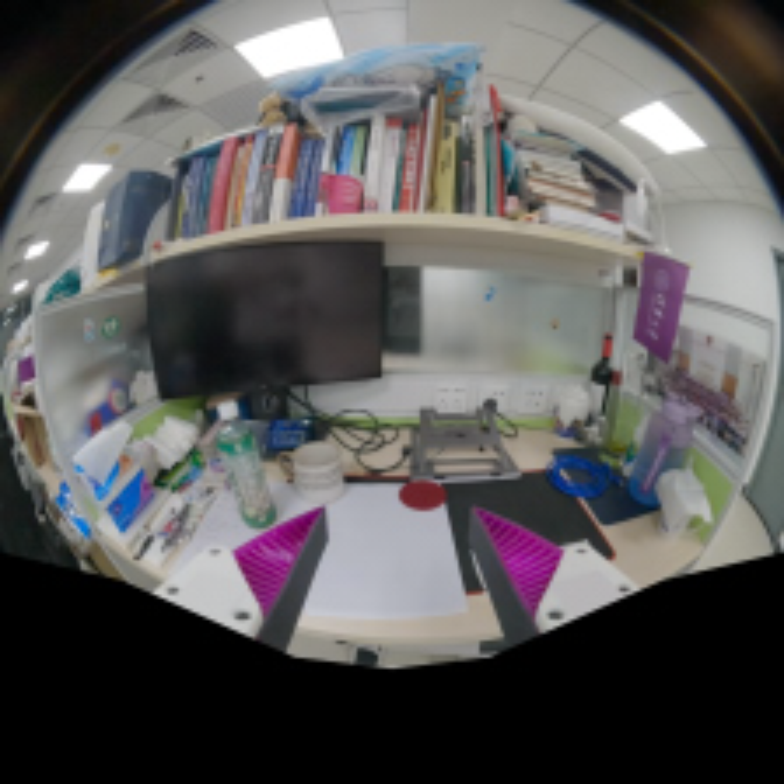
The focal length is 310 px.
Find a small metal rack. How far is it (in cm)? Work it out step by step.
Position in the image: (435, 435)
Edge pixels: (414, 442), (498, 442)
Apparent span = 498 − 414 = 84 px
Real span ≈ 18.9 cm
Depth = focal length × real span ÷ apparent span = 310 × 18.9 ÷ 84 = 69.8 cm
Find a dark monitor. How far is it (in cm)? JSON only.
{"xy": [225, 320], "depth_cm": 57.5}
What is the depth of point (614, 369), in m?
0.66
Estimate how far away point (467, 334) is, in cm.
75.6
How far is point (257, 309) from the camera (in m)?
0.59
